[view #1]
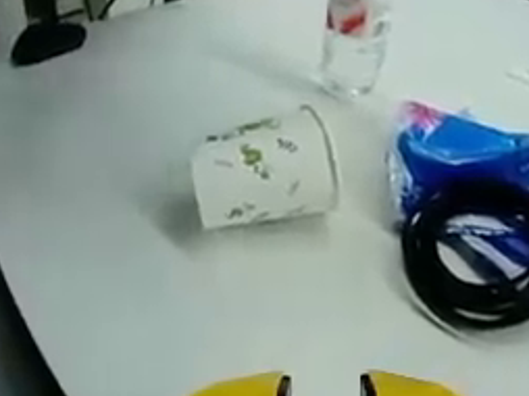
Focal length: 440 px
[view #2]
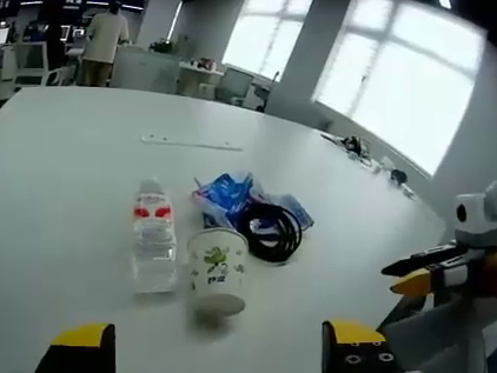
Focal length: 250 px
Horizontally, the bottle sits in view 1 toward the right.
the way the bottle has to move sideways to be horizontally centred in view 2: right.
